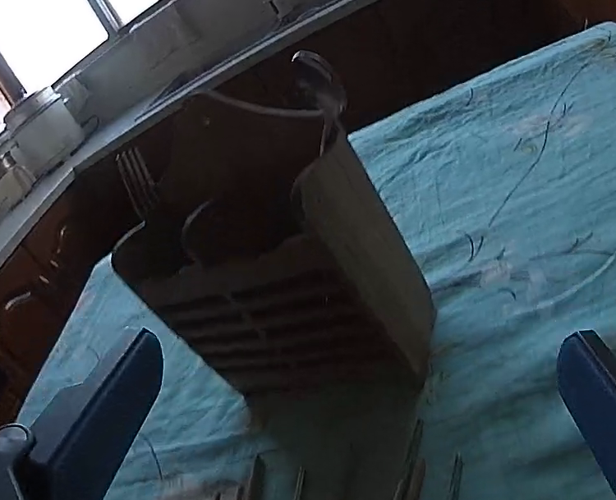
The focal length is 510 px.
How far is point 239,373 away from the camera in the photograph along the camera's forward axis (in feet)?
1.075

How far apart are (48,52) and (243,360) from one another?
229.0cm

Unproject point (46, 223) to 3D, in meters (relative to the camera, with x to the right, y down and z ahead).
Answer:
(-0.771, -0.057, 1.348)

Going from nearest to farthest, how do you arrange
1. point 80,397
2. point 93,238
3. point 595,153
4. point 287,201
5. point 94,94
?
point 80,397 < point 287,201 < point 595,153 < point 93,238 < point 94,94

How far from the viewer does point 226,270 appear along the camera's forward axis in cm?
25.5

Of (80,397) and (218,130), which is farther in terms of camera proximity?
(218,130)

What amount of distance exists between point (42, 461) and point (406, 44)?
1230 mm

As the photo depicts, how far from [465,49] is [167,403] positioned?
107.8 cm

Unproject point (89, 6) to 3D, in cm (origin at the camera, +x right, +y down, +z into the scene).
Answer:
(-97.1, -101.0, 186.0)

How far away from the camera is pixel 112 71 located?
185.0cm

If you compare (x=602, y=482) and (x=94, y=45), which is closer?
(x=602, y=482)

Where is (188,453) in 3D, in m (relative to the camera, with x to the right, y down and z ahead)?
(-0.086, 0.145, 0.332)

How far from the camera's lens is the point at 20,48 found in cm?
201.7

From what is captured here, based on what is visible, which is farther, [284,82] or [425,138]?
[284,82]

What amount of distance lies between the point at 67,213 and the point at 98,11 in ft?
3.331

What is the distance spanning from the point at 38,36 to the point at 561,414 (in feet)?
8.127

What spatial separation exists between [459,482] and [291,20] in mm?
1346

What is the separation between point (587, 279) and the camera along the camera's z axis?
25.4 cm

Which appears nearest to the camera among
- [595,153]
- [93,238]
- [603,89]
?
[595,153]

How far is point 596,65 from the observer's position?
1.321 ft

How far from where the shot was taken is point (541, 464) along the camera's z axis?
19.7 centimetres

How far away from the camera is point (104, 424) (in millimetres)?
90

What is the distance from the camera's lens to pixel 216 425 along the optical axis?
13.35 inches
